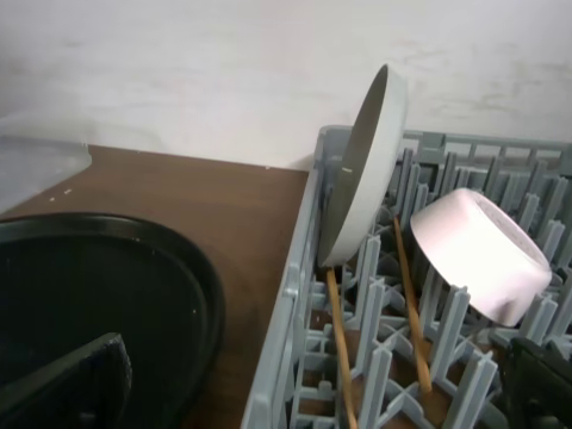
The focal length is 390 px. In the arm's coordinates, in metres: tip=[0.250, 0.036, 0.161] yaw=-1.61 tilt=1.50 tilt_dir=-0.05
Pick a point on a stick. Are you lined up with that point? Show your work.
Stick: pixel (339, 325)
Going straight down, the gripper lands: below the image
Error right in the image: about 0.029 m
Error up in the image: about 0.158 m
Image right, in the arm's axes = (cos(yaw), sin(yaw)) = (cos(-1.61), sin(-1.61)) = (-0.039, -0.999)
Image up, in the arm's axes = (-sin(yaw), cos(yaw)) = (0.999, -0.039)
Move = error right * image right + error up * image up = 0.029 * (-0.039, -0.999) + 0.158 * (0.999, -0.039) = (0.157, -0.035) m
New position = tip + move = (0.250, 0.036) + (0.157, -0.035) = (0.407, 0.001) m
Length of the move = sqrt(0.157^2 + (-0.035)^2) = 0.161 m
Lined up (within 0.02 m)? 0.161 >= 0.02, so no
